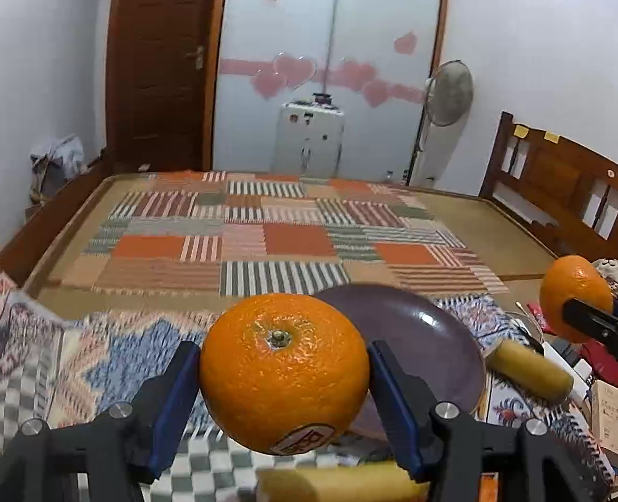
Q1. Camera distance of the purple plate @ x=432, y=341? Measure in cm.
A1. 30.9 cm

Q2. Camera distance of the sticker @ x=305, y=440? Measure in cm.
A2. 8.6 cm

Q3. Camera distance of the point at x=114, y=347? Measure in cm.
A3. 25.3 cm

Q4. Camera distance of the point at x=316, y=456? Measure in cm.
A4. 20.0 cm

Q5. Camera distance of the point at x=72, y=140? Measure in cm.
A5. 143.2 cm

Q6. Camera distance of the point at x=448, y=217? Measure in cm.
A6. 124.6 cm

